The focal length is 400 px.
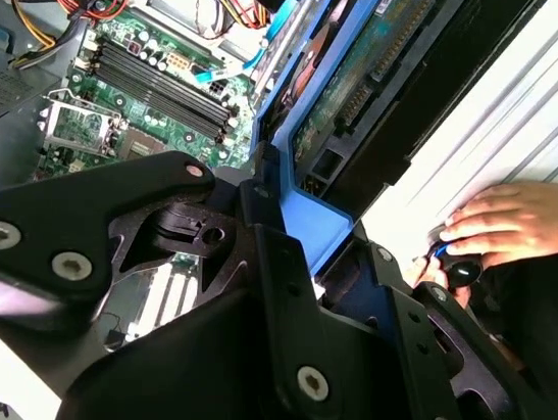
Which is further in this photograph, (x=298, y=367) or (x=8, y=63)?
(x=8, y=63)

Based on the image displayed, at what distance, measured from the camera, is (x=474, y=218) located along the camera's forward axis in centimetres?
45.3

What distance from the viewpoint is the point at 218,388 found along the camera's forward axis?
0.064 metres

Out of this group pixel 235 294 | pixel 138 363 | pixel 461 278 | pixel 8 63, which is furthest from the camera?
pixel 461 278

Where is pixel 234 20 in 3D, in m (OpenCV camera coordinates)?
(-0.040, -0.170, 0.362)

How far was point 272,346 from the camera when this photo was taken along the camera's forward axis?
68 millimetres

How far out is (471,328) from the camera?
0.112 meters

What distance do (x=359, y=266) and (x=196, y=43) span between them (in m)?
0.314

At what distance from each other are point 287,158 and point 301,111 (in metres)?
0.024

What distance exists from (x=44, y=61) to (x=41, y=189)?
381 mm

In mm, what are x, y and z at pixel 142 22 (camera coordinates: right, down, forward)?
(-122, -167, 357)

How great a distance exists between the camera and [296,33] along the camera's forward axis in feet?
0.787

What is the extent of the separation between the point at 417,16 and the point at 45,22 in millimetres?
375

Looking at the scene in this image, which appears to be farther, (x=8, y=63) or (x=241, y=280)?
(x=8, y=63)

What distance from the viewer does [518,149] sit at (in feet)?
1.456

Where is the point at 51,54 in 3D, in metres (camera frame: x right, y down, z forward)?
(-0.217, -0.148, 0.379)

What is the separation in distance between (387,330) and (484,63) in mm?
75

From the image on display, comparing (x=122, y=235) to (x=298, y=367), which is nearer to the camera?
(x=298, y=367)

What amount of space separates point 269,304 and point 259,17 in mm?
296

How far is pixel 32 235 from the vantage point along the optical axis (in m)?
0.067

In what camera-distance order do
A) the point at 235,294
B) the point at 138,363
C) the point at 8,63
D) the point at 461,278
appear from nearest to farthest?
the point at 138,363, the point at 235,294, the point at 8,63, the point at 461,278

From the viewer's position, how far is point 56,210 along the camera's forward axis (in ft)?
0.245

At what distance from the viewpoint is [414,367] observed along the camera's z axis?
81mm
